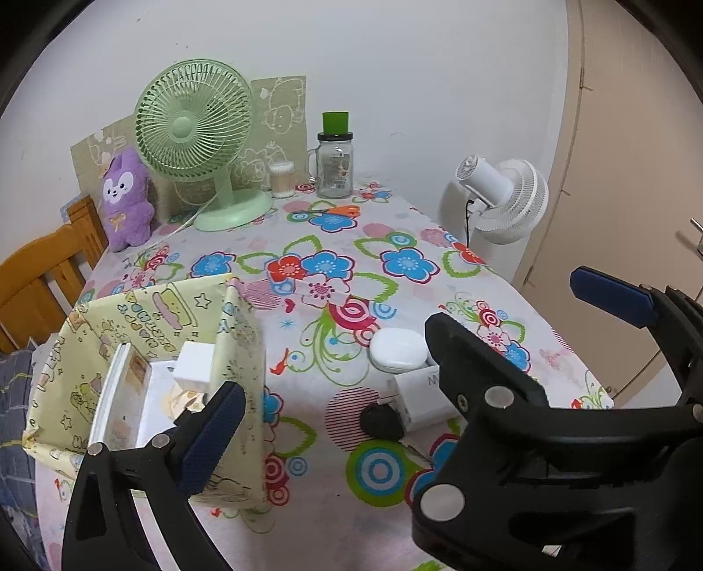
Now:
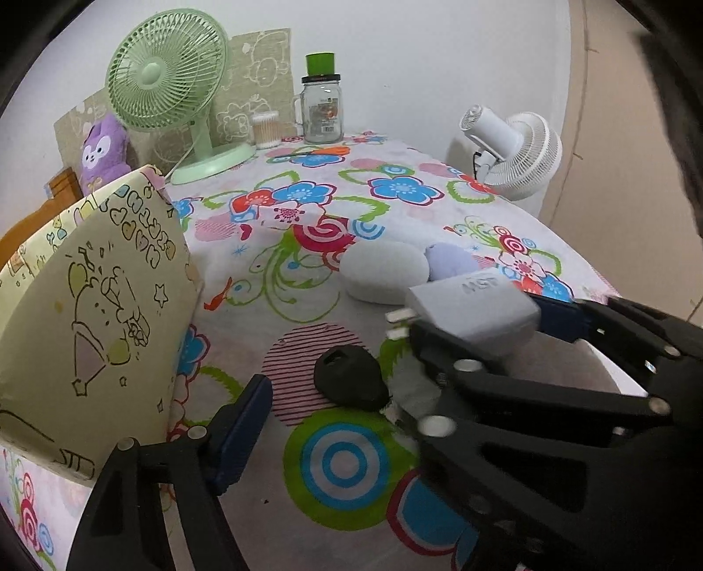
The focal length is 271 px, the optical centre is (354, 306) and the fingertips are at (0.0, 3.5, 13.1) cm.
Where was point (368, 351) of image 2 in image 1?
[391, 406]
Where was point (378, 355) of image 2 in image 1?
[397, 408]
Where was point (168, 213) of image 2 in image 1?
[249, 310]
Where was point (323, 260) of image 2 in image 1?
[354, 337]
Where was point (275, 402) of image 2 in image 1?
[336, 437]
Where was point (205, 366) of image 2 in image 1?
[284, 416]
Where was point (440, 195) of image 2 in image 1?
[437, 270]
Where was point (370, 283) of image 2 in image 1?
[389, 362]
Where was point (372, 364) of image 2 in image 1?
[393, 415]
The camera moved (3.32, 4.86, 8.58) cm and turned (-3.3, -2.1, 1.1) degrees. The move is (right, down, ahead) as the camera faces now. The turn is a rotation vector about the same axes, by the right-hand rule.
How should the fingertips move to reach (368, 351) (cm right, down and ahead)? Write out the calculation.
In image 1: (391, 406)
Lens distortion: too large to triangulate
Depth by eye: about 13.9 cm
Right of the camera = (x - centre x) * depth / focal length = (368 - 354) * 13.9 / 271 = 0.7 cm
Down from the camera = (y - centre y) * depth / focal length = (351 - 306) * 13.9 / 271 = 2.3 cm
From the fingertips = (right, down, depth) - fingertips = (0.7, 2.3, 13.9) - (0.0, 3.5, 13.1) = (0.7, -1.2, 0.8) cm
Would closing now pinch that exact spot? maybe
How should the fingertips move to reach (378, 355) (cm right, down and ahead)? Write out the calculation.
In image 1: (397, 408)
Lens distortion: too large to triangulate
Depth by eye: about 13.7 cm
Right of the camera = (x - centre x) * depth / focal length = (378 - 354) * 13.7 / 271 = 1.2 cm
Down from the camera = (y - centre y) * depth / focal length = (355 - 306) * 13.7 / 271 = 2.5 cm
From the fingertips = (right, down, depth) - fingertips = (1.2, 2.5, 13.7) - (0.0, 3.5, 13.1) = (1.2, -1.0, 0.6) cm
Would closing now pinch that exact spot? maybe
